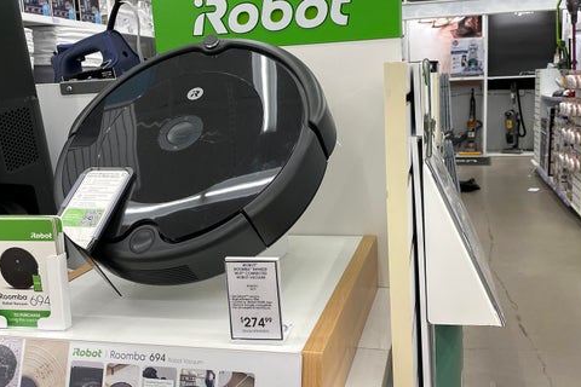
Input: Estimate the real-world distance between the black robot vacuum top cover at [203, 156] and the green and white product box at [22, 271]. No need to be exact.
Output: Approx. 23cm
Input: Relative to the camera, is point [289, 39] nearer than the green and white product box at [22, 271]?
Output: No
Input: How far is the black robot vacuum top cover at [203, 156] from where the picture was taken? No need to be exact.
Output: Approx. 98cm
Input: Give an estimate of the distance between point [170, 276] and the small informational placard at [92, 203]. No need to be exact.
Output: Approx. 12cm
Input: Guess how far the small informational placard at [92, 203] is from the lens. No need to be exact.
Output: Approx. 95cm
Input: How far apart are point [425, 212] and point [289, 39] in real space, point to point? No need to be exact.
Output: Approx. 37cm
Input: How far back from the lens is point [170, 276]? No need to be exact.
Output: Approx. 93cm
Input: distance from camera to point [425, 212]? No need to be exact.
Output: Approx. 97cm
